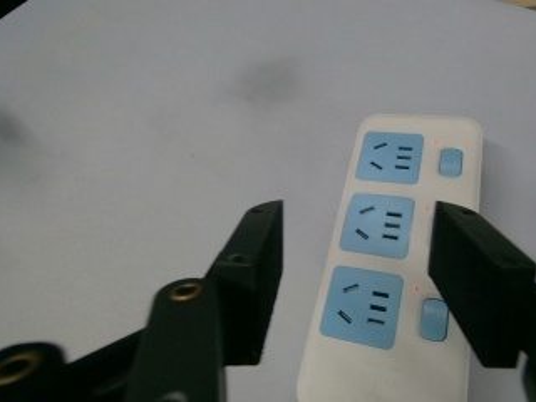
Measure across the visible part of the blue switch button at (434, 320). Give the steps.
Actual size ≈ 1.8 cm
Opposite edges: (434, 298), (434, 340)
Apparent size = 340 − 298 = 42 px
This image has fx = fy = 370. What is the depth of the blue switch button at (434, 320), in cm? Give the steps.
Distance = focal length × actual size / apparent size = 370 × 1.8 / 42 = 15.9 cm
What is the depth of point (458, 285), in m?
0.088
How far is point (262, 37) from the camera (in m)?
0.328
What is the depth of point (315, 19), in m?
0.323
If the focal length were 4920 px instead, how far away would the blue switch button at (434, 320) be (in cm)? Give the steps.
Distance = focal length × actual size / apparent size = 4920 × 1.8 / 42 = 210.9 cm
